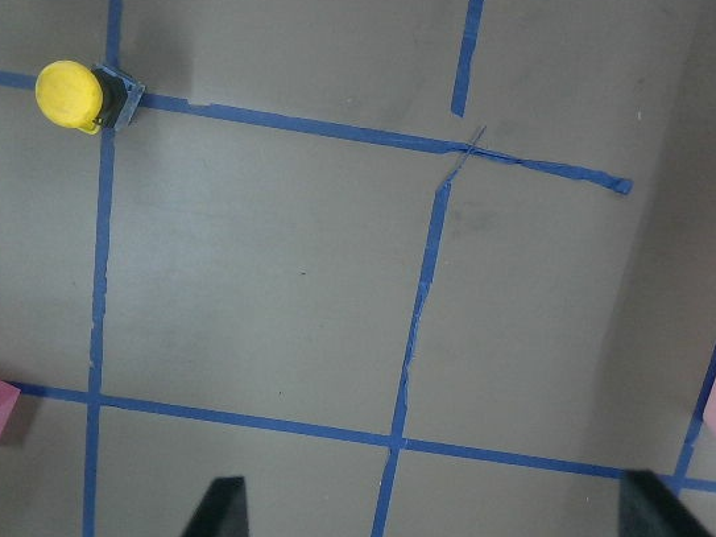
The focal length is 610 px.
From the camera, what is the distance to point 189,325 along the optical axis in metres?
0.48

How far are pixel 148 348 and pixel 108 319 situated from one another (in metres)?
0.04

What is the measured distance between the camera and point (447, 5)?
410mm

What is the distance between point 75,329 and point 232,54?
240 mm

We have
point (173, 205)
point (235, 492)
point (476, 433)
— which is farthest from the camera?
point (476, 433)

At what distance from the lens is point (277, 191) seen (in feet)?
1.47

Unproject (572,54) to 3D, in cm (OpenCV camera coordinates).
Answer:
(14.7, -14.7, 41.4)

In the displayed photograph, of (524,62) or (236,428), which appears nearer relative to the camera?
(524,62)

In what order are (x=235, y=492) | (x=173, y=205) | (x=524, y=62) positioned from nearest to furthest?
(x=235, y=492) < (x=524, y=62) < (x=173, y=205)

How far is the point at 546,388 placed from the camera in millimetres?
478

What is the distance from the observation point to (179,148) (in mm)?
442

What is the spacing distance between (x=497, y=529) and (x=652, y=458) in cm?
14.0

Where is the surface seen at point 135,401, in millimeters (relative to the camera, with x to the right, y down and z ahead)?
(-177, 106, 494)

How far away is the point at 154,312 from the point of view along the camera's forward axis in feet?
1.56

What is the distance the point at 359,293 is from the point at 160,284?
5.92 inches

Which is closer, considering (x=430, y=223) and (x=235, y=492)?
(x=235, y=492)

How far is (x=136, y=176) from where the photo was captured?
44.8 centimetres

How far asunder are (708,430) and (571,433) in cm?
11.1

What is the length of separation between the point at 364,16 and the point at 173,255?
22.0 centimetres

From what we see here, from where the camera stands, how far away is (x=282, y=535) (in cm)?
52.1

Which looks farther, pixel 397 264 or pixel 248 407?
pixel 248 407

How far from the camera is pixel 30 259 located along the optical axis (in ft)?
1.53

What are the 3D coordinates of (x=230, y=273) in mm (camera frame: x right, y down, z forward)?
(-96, 4, 464)
